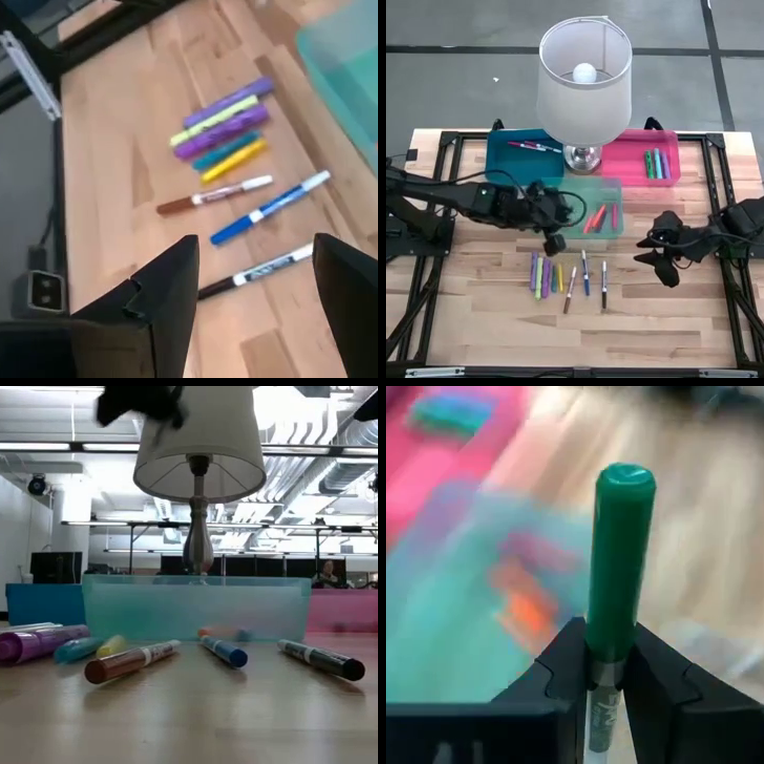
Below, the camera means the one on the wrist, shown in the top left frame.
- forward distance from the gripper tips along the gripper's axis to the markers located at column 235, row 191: 25 cm.
